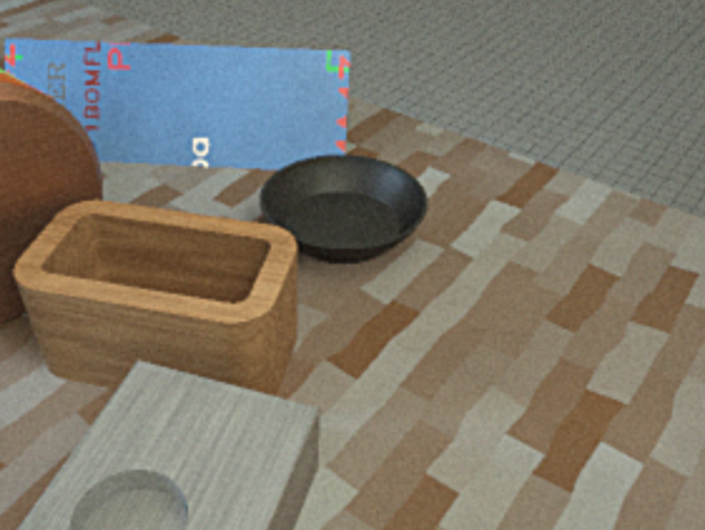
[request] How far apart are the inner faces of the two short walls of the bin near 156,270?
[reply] 0.065 m
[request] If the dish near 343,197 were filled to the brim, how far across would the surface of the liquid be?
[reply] 0.063 m
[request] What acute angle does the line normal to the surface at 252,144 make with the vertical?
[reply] 56°
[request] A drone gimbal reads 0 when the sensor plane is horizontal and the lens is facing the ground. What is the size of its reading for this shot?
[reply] 51°
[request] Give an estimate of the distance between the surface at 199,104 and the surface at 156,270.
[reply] 0.114 m
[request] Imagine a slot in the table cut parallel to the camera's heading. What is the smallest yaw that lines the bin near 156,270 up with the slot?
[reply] 81°
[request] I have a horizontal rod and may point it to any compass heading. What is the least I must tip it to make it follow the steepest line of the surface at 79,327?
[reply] 90°
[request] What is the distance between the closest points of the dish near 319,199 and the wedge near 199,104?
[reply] 0.019 m
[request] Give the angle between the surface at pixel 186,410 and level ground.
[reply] 0°
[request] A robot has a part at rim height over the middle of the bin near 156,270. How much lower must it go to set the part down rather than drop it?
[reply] 0.031 m
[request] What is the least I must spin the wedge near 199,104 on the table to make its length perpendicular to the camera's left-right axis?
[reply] 90°
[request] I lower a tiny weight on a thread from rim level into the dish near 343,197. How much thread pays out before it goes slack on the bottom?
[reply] 0.012 m
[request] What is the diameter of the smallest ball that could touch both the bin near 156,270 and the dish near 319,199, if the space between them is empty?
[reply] 0.022 m
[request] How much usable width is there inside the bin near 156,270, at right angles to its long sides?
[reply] 0.032 m
